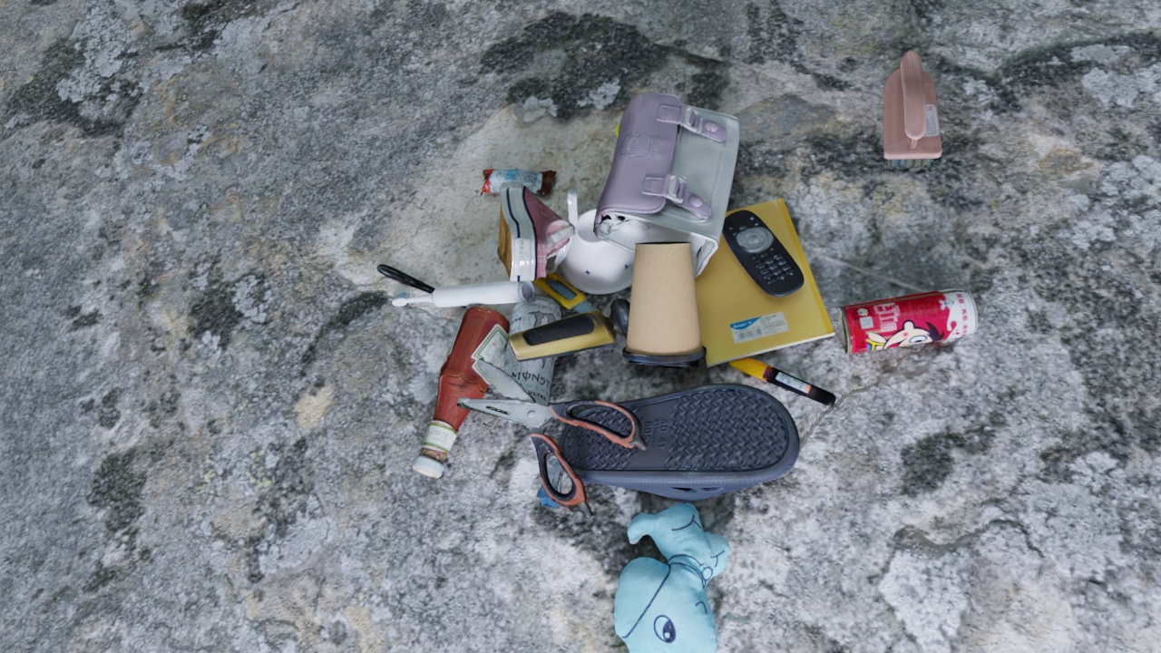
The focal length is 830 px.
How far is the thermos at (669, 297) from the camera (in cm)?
91.1
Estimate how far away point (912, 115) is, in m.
0.973
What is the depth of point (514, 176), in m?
1.104
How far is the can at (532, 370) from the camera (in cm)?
96.9
